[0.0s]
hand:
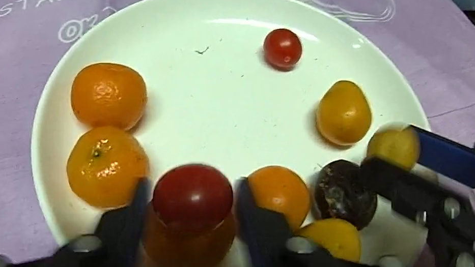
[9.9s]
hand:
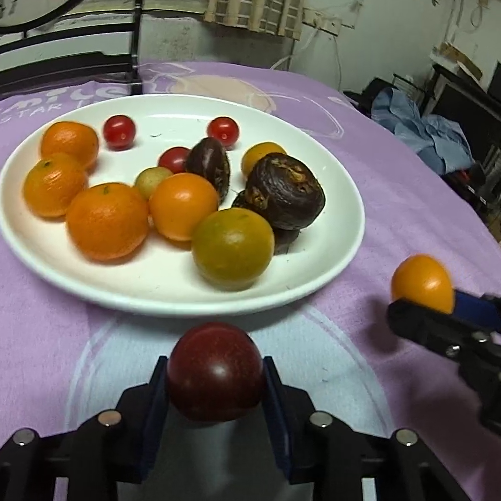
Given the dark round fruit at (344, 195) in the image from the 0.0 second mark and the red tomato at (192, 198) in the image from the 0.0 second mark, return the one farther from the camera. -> The more distant is the dark round fruit.
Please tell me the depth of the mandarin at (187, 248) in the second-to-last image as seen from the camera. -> 12.5 cm or so.
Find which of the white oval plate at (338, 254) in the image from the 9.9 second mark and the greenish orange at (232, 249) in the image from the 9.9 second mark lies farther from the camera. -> It would be the white oval plate.
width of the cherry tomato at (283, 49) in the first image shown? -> It's about 3.0 cm across.
